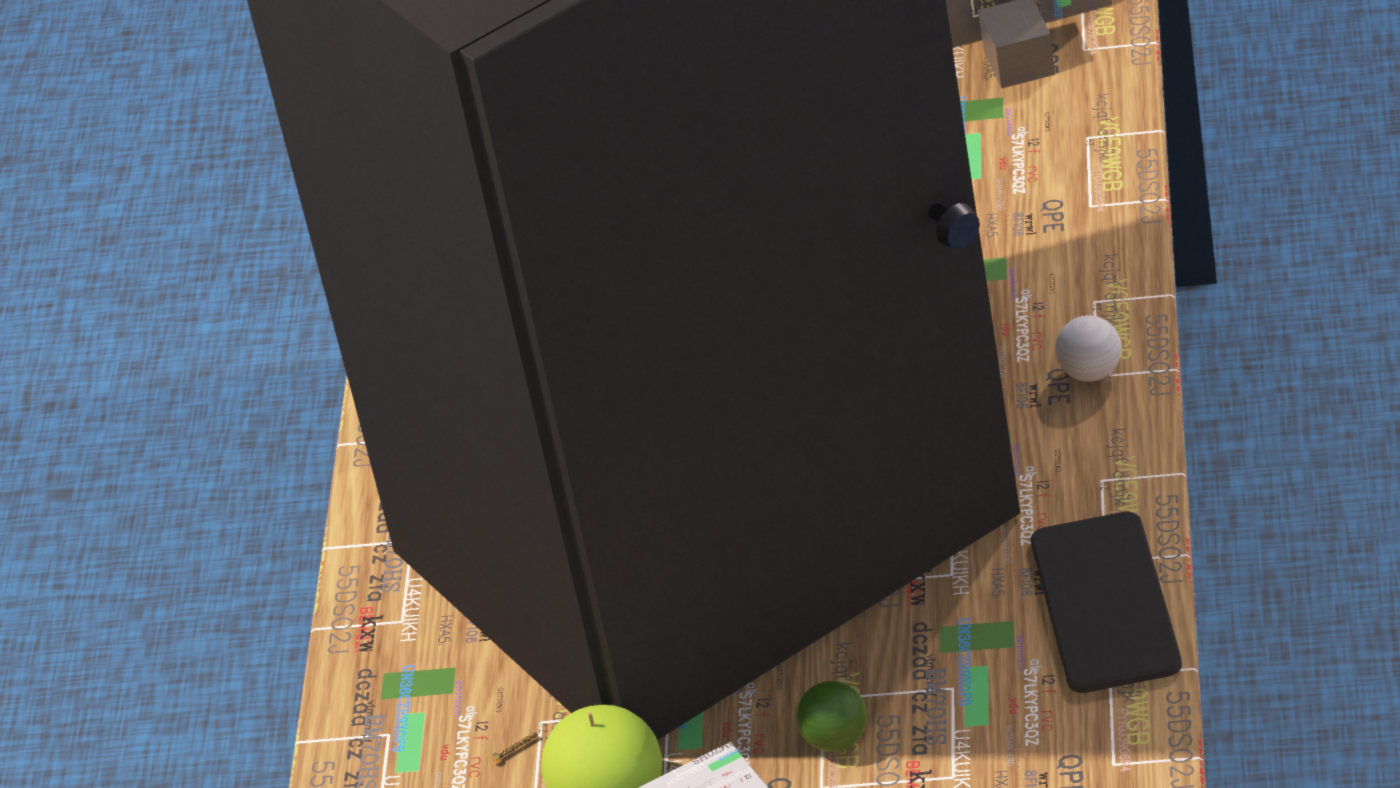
1. Of the block at (x=1016, y=42) and the spot at pixel (x=698, y=535), which one is farther from the camera?
the block at (x=1016, y=42)
2. What's the depth to the bolt at (x=511, y=748)?
approximately 9.5ft
3. Does the ball at (x=1088, y=348) fall at a range of less than 20ft from the camera? Yes or no?
yes
4. Find the depth of the spot at pixel (x=255, y=427).
approximately 14.3ft
5. Depth-wise, the spot at pixel (x=601, y=354) or the spot at pixel (x=1273, y=103): which comes first?
the spot at pixel (x=601, y=354)
6. Identify whichever of the spot at pixel (x=617, y=786) and the spot at pixel (x=225, y=176) lies farther from the camera.
the spot at pixel (x=225, y=176)
7. please estimate depth for the spot at pixel (x=1159, y=648)
approximately 9.4ft
